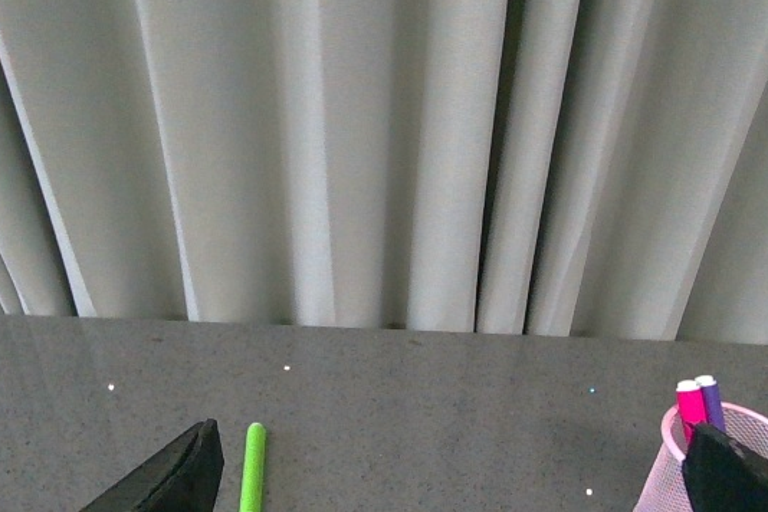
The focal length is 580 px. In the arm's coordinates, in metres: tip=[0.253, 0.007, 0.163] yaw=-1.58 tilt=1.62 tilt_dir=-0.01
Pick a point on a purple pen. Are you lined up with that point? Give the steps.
Purple pen: at (706, 381)
Spot straight below the gripper: below the image
Error right in the image ~ 0.200 m
Error up in the image ~ 0.235 m
Image right, in the arm's axes = (cos(yaw), sin(yaw)) = (cos(-1.58), sin(-1.58)) = (-0.009, -1.000)
Image up, in the arm's axes = (-sin(yaw), cos(yaw)) = (1.000, -0.009)
Move = error right * image right + error up * image up = 0.200 * (-0.009, -1.000) + 0.235 * (1.000, -0.009) = (0.233, -0.202) m
New position = tip + move = (0.253, 0.007) + (0.233, -0.202) = (0.486, -0.195) m
Distance to move = sqrt(0.233**2 + (-0.202)**2) = 0.308 m
Lined up (within 0.02 m)? 0.308 >= 0.02, so no
